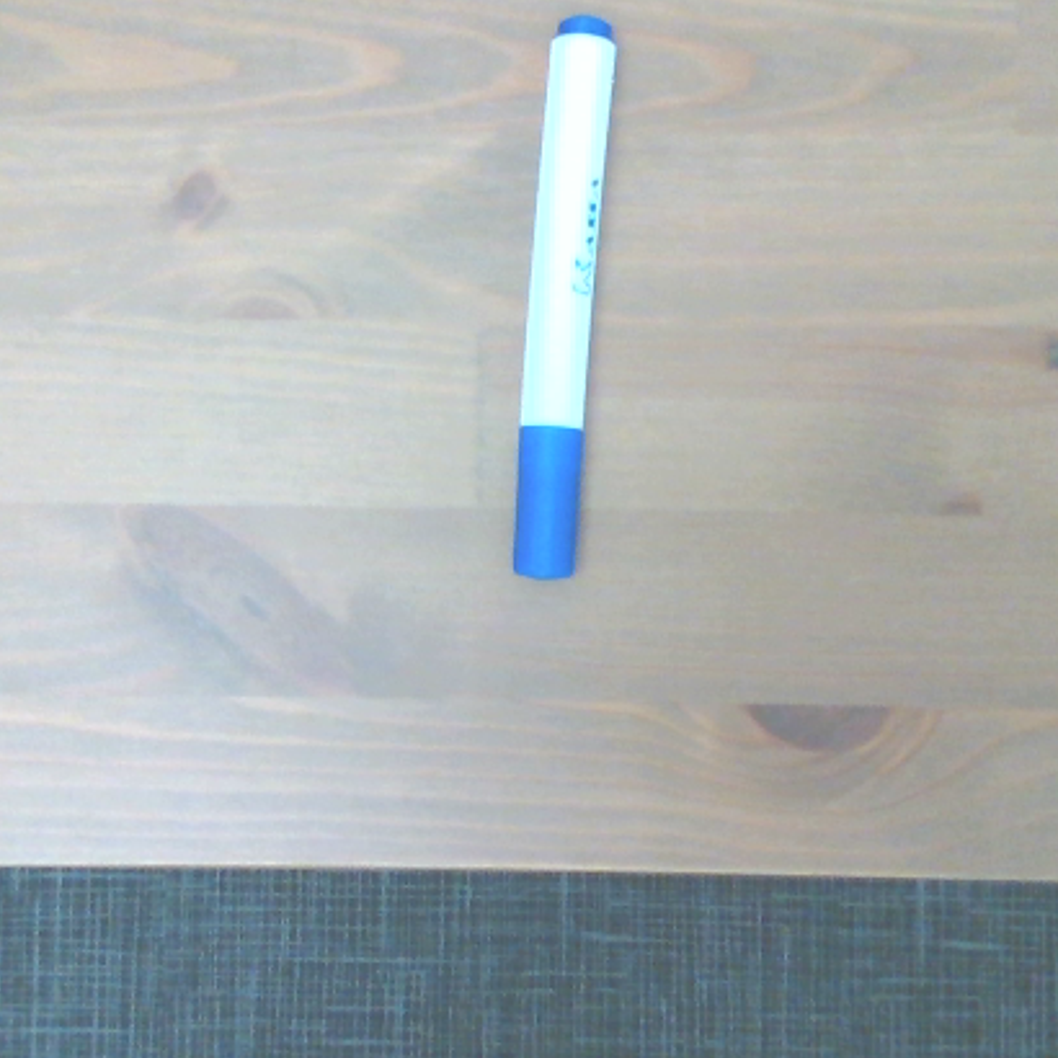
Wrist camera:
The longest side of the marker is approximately 130 millimetres.
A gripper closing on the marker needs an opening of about 15 millimetres.
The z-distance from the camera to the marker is 359 millimetres.
